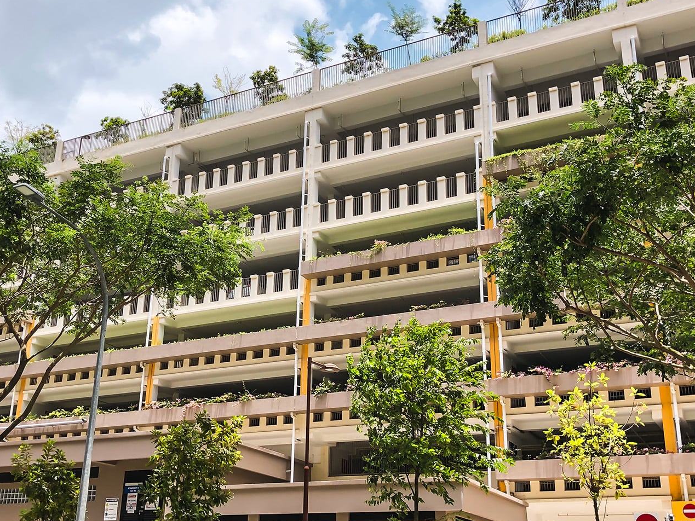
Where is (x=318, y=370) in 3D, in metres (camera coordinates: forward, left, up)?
(37.51, 1.34, -5.01)

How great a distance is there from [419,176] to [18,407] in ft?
80.5

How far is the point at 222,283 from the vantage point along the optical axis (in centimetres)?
2372

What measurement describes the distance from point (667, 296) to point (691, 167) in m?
4.36

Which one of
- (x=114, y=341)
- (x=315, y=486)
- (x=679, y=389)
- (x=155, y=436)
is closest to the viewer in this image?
(x=155, y=436)

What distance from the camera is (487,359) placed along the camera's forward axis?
112ft

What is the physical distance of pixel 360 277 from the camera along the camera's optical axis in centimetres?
3885

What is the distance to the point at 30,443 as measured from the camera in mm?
28735

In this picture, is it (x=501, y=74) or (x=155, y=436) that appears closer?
(x=155, y=436)

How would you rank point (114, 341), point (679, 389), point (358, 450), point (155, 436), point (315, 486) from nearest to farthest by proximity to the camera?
1. point (155, 436)
2. point (315, 486)
3. point (679, 389)
4. point (358, 450)
5. point (114, 341)

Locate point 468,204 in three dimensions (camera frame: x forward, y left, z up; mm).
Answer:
(38540, -5540, 2548)

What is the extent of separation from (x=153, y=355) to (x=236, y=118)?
540 inches

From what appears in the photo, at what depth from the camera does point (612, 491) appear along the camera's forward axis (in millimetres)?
30825

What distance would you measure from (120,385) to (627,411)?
24548 mm

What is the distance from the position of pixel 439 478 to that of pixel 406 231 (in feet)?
75.2

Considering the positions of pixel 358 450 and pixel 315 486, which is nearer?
pixel 315 486

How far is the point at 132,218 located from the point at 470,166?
2256 cm

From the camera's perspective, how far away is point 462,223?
39.7m

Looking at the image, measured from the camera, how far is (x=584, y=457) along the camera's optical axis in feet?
55.9

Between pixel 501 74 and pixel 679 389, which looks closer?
pixel 679 389

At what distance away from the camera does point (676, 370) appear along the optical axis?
18877mm

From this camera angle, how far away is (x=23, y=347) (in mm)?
21769

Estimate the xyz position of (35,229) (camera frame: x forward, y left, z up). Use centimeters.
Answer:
(2216, 854, 85)
